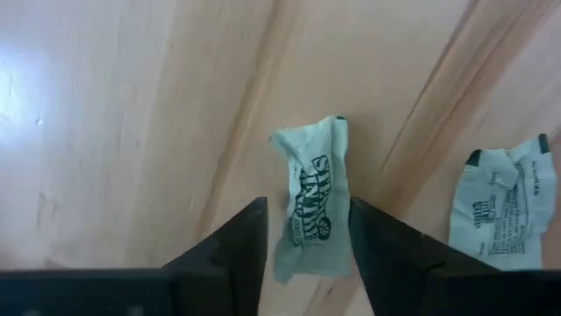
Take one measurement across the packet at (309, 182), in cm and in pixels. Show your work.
Actual span ~ 5.4 cm
Edge pixels: (308, 124), (313, 274)
Span in the image = sqrt((313 - 308)**2 + (274 - 124)**2) = 150 px
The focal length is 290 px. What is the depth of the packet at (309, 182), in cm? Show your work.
Depth = focal length * actual span / span in the image = 290 * 5.4 / 150 = 10.4 cm
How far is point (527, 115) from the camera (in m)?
0.092
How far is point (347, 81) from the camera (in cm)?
9.5
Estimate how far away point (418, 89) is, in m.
0.094
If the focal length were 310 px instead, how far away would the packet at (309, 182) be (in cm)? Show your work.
Depth = focal length * actual span / span in the image = 310 * 5.4 / 150 = 11.2 cm
